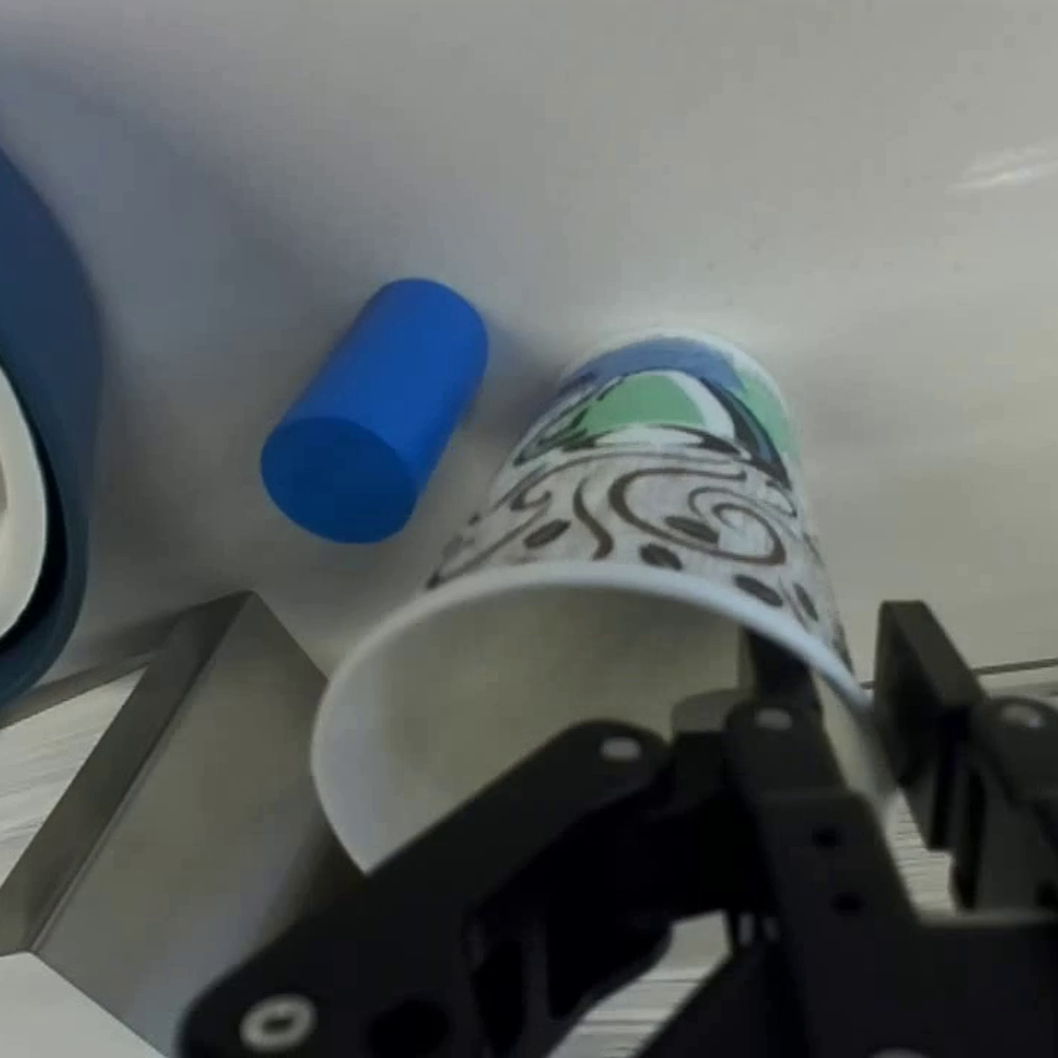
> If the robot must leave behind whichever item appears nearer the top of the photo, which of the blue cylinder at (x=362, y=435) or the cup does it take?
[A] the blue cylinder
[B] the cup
B
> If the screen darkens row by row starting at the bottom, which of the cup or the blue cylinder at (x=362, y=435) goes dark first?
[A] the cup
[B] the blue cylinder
A
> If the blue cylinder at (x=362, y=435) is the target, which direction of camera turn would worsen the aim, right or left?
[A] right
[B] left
A
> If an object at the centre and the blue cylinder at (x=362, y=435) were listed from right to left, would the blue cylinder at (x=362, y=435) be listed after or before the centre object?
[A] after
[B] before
A
